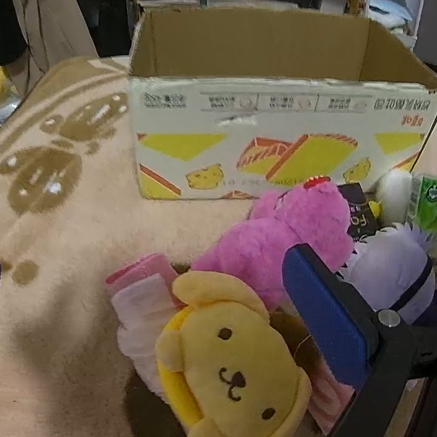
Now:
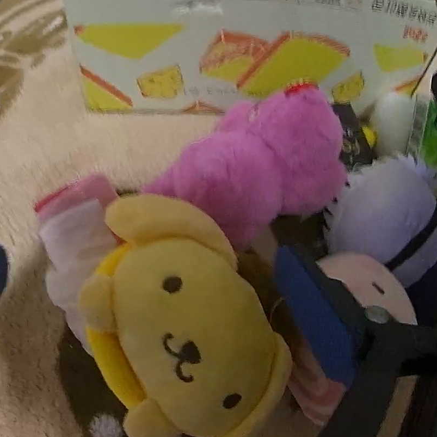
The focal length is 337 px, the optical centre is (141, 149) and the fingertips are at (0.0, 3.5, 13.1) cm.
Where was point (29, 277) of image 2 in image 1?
[100, 335]
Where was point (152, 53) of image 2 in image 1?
[199, 155]
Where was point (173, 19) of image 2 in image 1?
[217, 130]
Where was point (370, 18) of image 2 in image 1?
[373, 115]
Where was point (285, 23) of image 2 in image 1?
[305, 127]
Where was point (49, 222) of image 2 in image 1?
[120, 292]
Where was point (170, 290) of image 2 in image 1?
[224, 337]
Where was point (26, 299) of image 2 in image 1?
[97, 352]
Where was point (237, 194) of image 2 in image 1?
[268, 267]
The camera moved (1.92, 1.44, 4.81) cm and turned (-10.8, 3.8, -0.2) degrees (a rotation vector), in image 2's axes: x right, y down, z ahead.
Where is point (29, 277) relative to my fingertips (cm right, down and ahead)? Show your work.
Same point in image 1: (100, 335)
Lens distortion: too large to triangulate
Depth by eye ≈ 16.6 cm
Right of the camera ≈ -6.1 cm
Down from the camera ≈ 6.9 cm
From the fingertips = (right, down, depth) − fingertips = (-6.1, 6.9, 16.6) − (0.0, 3.5, 13.1) = (-6.1, 3.4, 3.5) cm
Between the fingers? no
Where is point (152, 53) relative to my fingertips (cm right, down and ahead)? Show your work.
Same point in image 1: (199, 155)
Lens distortion: too large to triangulate
Depth by eye ≈ 18.4 cm
Right of the camera ≈ 0.6 cm
Down from the camera ≈ -5.4 cm
From the fingertips = (right, down, depth) − fingertips = (0.6, -5.4, 18.4) − (0.0, 3.5, 13.1) = (0.6, -8.9, 5.3) cm
Between the fingers? no
